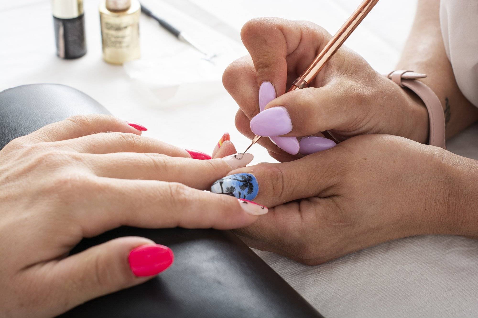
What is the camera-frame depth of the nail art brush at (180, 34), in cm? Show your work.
Edges: (140, 8), (212, 58)
True span parallel to the image plane ≈ 6.2 cm
Span in the image = √((212 - 140)² + (58 - 8)²) = 88 px
Focal length ≈ 950 px
Depth = focal length × true span / span in the image = 950 × 6.2 / 88 = 66.9 cm
